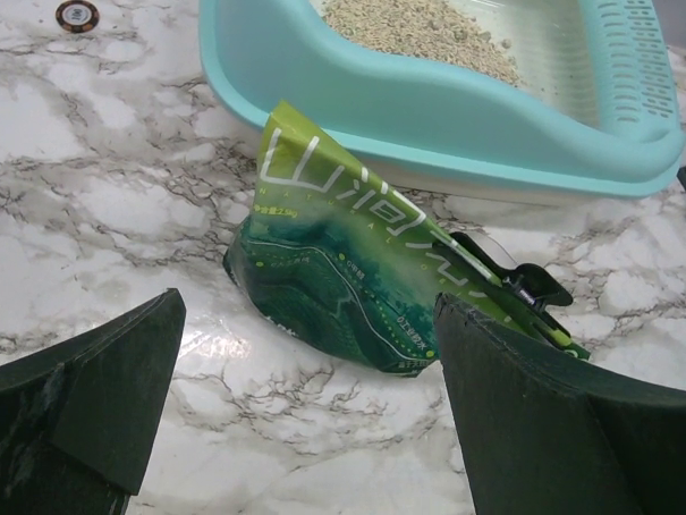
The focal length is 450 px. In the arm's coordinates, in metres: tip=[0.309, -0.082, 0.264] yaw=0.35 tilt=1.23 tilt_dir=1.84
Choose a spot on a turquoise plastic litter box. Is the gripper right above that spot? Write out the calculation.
Turquoise plastic litter box: at (591, 129)
Going straight down, the gripper lands at: (256, 368)
Offset right in the picture ≈ 0.257 m
Offset up in the picture ≈ 0.184 m
Picture right, in the arm's axes = (cos(yaw), sin(yaw)) = (cos(0.35), sin(0.35)) = (0.939, 0.343)
Picture up, in the arm's axes = (-sin(yaw), cos(yaw)) = (-0.343, 0.939)
Move = offset right × picture right + offset up × picture up = 0.257 × (0.939, 0.343) + 0.184 × (-0.343, 0.939) = (0.178, 0.261) m
Goal = tip + move = (0.309, -0.082) + (0.178, 0.261) = (0.487, 0.179) m
Distance to move = √(0.178² + 0.261²) = 0.316 m
Lined up (within 0.02 m)? 0.316 ≥ 0.02, so no
